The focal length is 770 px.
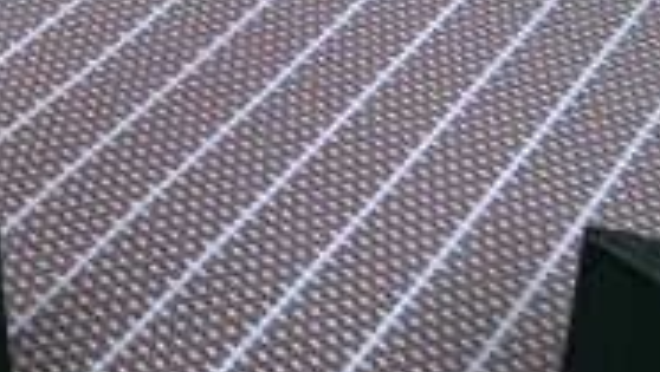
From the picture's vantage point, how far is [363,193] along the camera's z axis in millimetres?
119

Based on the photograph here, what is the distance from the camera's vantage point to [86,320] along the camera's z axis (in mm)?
102

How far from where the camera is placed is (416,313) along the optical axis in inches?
4.31

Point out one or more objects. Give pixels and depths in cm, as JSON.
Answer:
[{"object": "placemat", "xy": [321, 72], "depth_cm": 13.1}]

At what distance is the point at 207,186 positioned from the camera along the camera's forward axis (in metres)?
0.12

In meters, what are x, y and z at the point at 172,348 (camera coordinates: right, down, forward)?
(-0.022, 0.022, 0.102)

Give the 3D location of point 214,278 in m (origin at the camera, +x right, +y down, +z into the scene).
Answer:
(-0.017, 0.013, 0.108)

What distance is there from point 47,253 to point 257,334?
0.107ft

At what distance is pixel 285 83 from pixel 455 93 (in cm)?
2.8

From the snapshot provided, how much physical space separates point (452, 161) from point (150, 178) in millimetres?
47

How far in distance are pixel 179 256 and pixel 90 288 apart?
0.044ft

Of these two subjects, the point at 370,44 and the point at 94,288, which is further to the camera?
the point at 370,44

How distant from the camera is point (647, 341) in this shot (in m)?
0.08

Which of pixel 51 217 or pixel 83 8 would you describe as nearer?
pixel 51 217

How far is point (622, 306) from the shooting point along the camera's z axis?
3.33 inches

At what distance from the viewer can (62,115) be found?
0.12 metres

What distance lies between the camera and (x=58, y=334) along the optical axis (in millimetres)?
100

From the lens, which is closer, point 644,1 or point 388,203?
point 388,203
